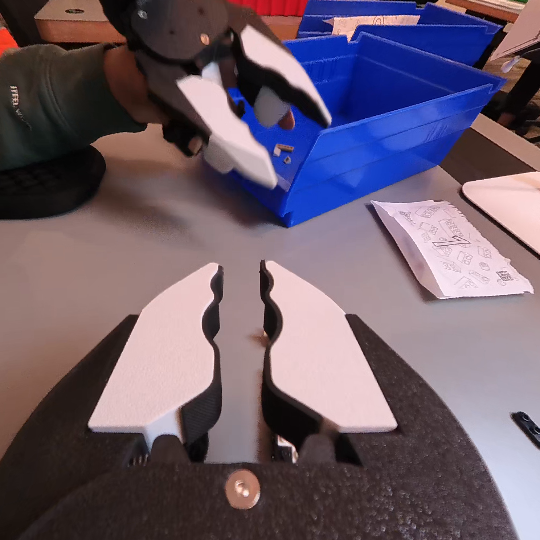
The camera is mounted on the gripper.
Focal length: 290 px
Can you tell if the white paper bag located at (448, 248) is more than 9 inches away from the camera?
yes

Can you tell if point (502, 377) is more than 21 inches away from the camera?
no

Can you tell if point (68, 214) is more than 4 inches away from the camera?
yes

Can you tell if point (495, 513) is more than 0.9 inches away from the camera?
yes

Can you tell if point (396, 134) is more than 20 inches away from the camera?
no

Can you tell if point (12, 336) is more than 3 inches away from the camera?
yes

